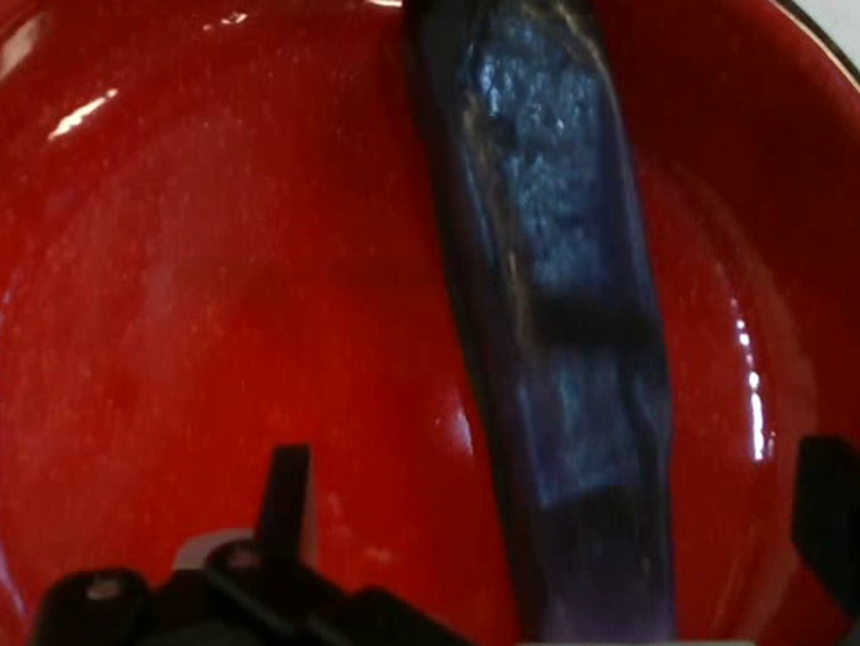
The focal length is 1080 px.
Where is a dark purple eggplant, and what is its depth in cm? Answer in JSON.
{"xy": [546, 248], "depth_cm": 22.6}
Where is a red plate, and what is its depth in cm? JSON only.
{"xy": [134, 304], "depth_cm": 24.9}
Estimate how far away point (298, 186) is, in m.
0.25
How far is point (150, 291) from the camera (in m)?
0.25
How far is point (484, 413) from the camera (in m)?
0.24
